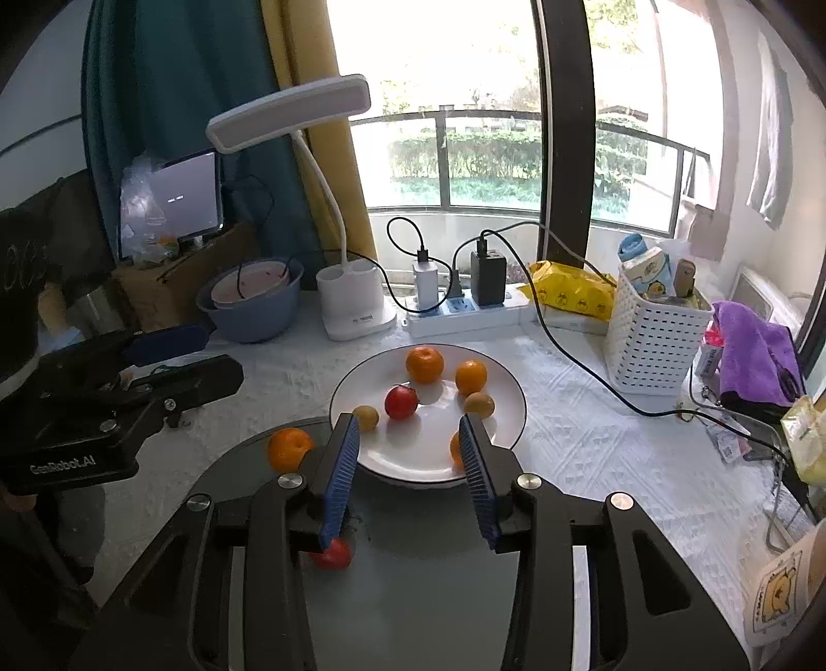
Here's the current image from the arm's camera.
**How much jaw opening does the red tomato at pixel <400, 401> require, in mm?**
30 mm

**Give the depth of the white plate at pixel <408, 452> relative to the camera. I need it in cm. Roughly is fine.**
26 cm

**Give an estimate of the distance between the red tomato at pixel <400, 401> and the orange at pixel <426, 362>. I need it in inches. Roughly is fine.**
2 in

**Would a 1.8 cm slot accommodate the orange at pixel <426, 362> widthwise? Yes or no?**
No

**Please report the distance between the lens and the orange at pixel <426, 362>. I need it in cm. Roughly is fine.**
32 cm

